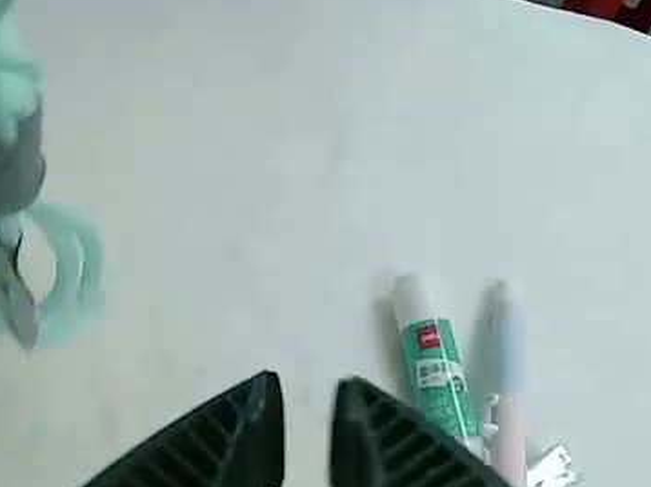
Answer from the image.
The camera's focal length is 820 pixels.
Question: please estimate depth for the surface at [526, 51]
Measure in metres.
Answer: That's 0.459 metres.

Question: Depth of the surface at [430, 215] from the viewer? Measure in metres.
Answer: Roughly 0.381 metres.

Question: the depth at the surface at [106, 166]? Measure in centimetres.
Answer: Around 35.1 centimetres.

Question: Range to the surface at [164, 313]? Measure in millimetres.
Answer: Approximately 323 millimetres.

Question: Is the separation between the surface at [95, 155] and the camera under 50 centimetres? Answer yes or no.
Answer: Yes.

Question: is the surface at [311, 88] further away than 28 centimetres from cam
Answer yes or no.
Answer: Yes.

